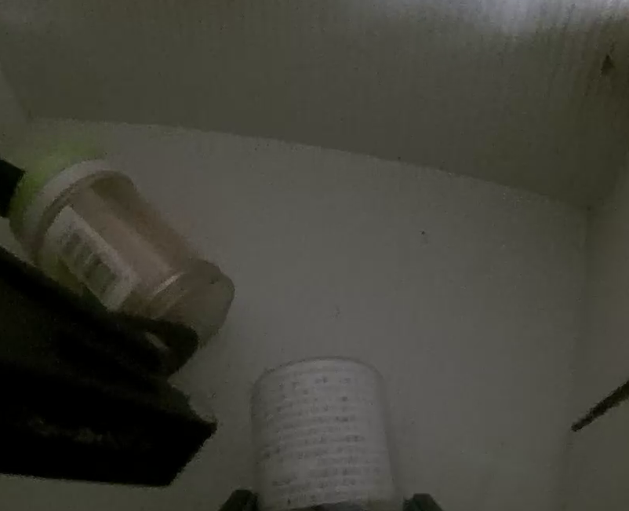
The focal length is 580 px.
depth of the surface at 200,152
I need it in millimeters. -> ~238 mm
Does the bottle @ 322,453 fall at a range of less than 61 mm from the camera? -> no
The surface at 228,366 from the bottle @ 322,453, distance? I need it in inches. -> ~2.9 in
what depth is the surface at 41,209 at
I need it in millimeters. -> ~160 mm
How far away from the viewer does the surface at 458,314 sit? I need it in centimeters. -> ~19.4 cm
